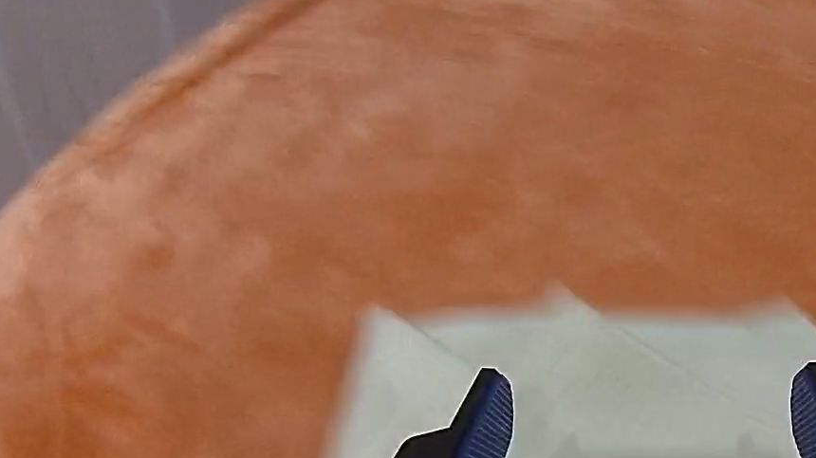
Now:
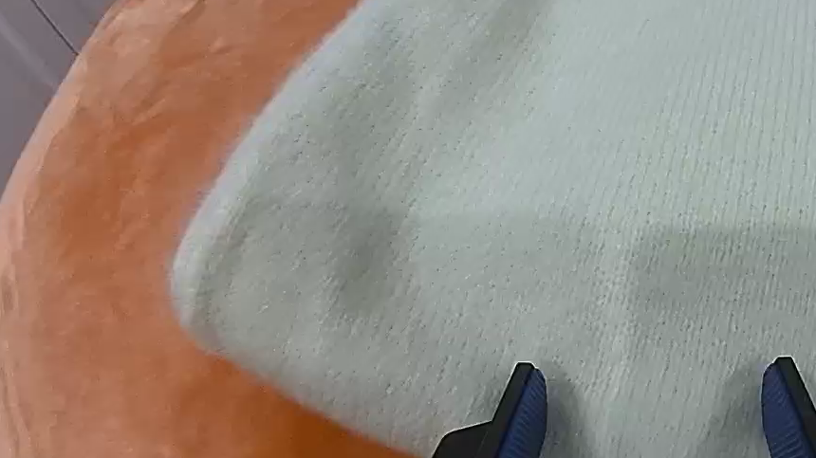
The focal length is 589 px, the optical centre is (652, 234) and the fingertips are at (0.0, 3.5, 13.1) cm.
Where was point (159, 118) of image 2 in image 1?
[113, 393]
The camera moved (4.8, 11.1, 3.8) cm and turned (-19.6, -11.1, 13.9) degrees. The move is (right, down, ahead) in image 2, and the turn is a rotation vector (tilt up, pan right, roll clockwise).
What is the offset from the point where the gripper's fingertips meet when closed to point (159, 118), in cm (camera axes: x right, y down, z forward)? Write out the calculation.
In image 1: (113, 393)
Lens distortion: too large to triangulate
Depth: about 20.5 cm
Right of the camera: about -23.8 cm
Down from the camera: about -5.6 cm
Offset = (right, down, depth) - fingertips = (-23.8, -5.6, 20.5) - (0.0, 3.5, 13.1) = (-23.8, -9.1, 7.4) cm
If I closed now, would that point be between the fingertips? no
